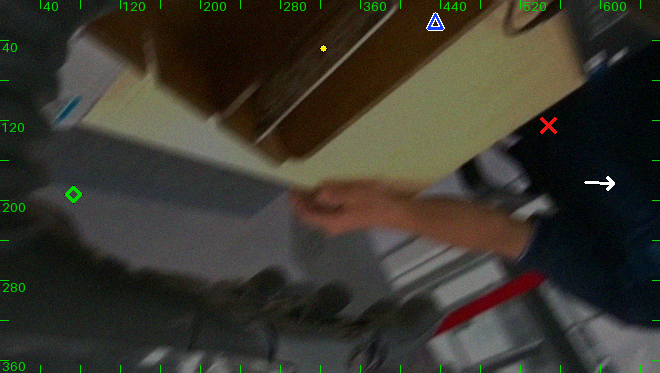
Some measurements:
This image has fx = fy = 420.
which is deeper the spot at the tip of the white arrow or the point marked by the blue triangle the spot at the tip of the white arrow
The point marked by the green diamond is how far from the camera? 61.7 in
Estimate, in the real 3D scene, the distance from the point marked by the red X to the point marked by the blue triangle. 23.5 in
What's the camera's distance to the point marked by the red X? 25.5 in
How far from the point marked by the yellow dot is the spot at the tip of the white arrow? 23.9 in
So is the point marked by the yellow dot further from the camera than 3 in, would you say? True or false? true
